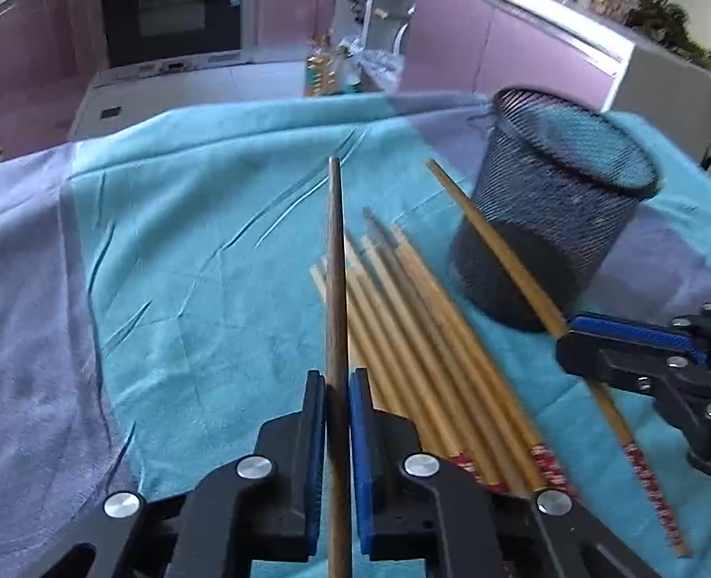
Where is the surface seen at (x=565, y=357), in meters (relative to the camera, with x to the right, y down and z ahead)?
(0.075, 0.025, 0.140)

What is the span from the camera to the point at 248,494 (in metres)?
0.071

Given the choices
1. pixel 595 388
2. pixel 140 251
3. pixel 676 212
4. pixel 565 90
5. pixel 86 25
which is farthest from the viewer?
pixel 86 25

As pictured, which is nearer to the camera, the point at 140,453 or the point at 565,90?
the point at 140,453

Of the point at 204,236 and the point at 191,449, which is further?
the point at 204,236

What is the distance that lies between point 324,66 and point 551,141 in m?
1.742

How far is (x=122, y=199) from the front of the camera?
22.1 centimetres

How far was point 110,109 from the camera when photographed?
1702 mm

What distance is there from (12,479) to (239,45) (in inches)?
96.38

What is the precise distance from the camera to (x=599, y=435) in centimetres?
17.5

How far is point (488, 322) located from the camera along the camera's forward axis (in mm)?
212

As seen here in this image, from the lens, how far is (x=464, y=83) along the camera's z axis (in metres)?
1.081

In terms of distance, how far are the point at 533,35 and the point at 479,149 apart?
27.81 inches

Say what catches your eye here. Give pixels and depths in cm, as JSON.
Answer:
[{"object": "dark chopstick", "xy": [338, 270], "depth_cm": 15.9}, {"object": "teal-clothed tabletop", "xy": [190, 240], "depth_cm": 21.7}]

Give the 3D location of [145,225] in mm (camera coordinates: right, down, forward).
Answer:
(-115, -35, 216)

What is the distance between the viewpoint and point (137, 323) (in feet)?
0.592

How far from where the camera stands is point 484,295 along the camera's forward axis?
8.17 inches

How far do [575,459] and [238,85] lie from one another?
2.202 m
